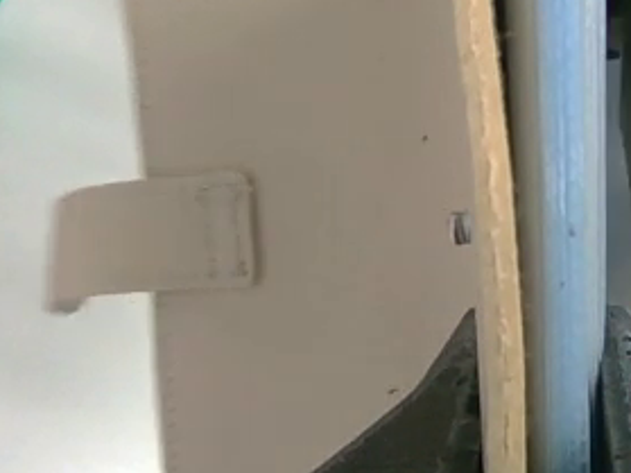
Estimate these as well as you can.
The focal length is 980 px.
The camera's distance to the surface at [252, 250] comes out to 195mm.
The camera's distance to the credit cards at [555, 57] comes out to 95mm.
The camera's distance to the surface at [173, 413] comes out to 204mm.
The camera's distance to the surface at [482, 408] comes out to 100mm.
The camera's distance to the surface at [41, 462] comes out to 528mm.
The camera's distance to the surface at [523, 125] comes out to 97mm.
